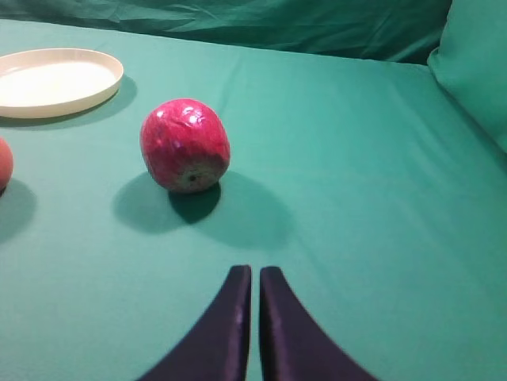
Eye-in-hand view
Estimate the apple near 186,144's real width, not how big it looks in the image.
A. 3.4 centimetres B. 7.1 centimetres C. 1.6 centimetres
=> B
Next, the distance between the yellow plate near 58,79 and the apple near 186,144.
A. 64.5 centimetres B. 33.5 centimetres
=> B
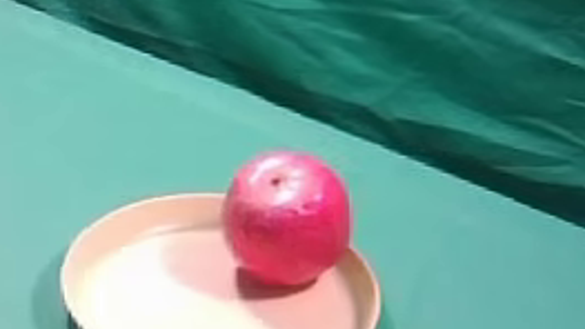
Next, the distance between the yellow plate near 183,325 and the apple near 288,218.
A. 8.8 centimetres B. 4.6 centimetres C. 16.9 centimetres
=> A
